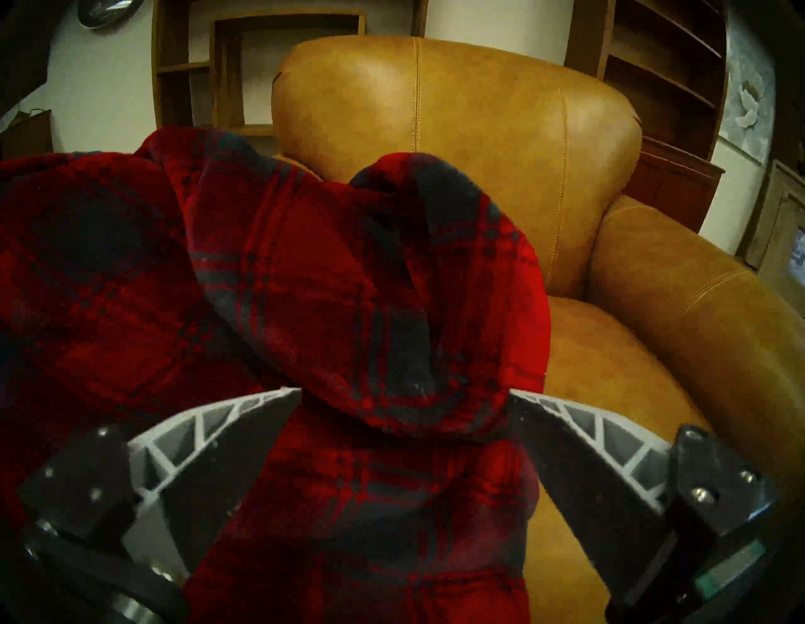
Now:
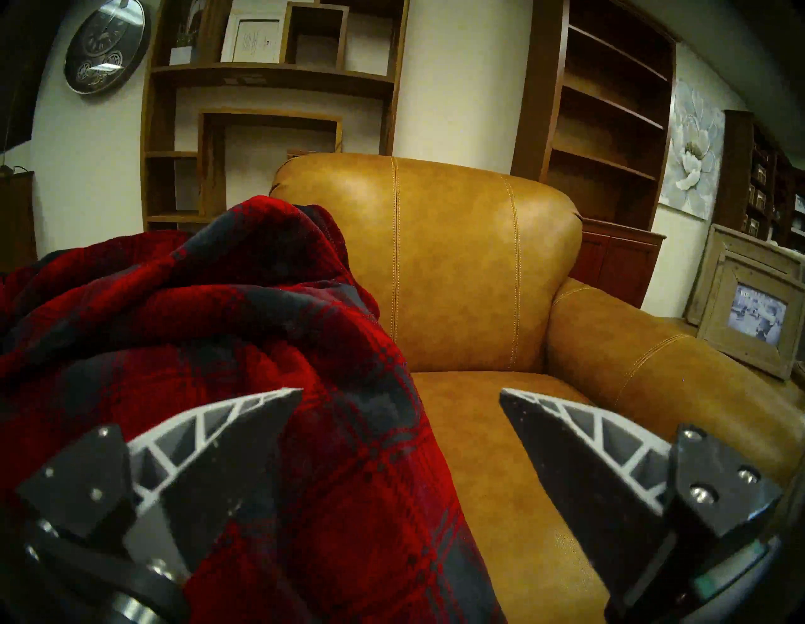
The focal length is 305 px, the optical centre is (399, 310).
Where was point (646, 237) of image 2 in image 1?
[705, 168]
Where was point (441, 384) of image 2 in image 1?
hidden
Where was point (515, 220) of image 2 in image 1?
[564, 114]
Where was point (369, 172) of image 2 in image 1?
[387, 53]
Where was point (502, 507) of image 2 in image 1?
hidden
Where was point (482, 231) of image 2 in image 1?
[524, 124]
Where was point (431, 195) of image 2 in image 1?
[461, 78]
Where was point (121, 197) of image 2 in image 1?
[137, 119]
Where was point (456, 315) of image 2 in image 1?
hidden
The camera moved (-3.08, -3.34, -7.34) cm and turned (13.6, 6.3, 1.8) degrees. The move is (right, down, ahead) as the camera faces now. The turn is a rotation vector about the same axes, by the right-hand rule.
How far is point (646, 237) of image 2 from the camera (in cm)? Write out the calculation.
In image 1: (705, 168)
Lens distortion: too large to triangulate
Estimated depth ≈ 156.7 cm
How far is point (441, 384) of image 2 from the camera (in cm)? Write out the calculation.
In image 1: hidden, so can't triangulate
Estimated depth ≈ 55.5 cm
